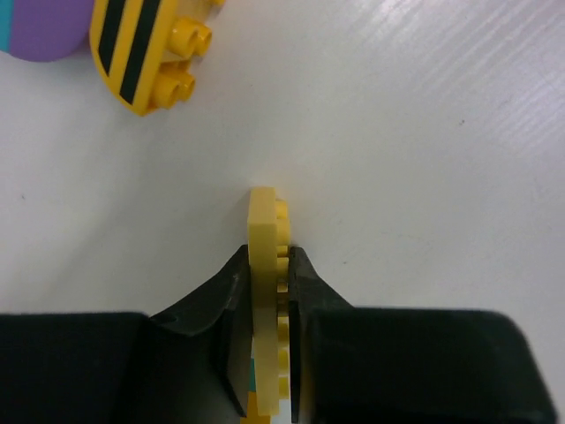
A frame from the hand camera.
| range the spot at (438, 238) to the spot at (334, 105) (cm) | 7.0 |
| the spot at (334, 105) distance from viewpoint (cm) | 12.1 |
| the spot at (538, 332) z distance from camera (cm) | 16.1 |
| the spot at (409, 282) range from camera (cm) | 15.3 |
